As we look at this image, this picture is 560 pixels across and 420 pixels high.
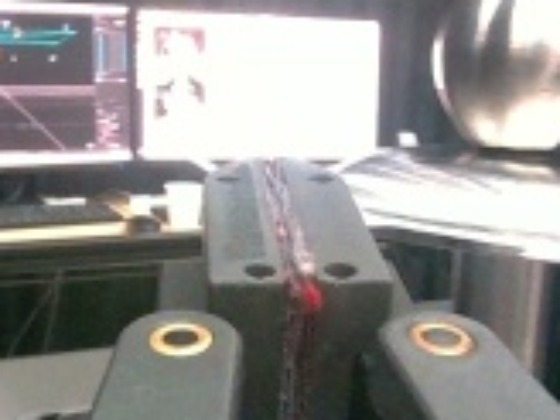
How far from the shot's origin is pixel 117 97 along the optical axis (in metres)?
1.587

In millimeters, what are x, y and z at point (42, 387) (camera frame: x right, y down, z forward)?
(-545, 407, 1652)

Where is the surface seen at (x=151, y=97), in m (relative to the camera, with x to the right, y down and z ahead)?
(-0.284, -0.247, 1.603)

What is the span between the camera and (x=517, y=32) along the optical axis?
13.6 cm

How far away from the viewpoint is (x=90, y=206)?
5.018ft

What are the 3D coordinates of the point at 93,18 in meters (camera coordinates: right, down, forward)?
(-0.398, -0.407, 1.540)

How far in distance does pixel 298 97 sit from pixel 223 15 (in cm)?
26.1

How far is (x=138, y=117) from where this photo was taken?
1.597 m

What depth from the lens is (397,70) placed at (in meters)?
2.391

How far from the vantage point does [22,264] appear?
3.415 feet

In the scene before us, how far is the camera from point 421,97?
245.1 cm

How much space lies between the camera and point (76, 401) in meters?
1.703

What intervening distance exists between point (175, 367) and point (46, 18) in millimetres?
1556

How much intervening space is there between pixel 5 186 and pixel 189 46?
0.507m

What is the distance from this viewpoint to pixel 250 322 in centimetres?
8.3
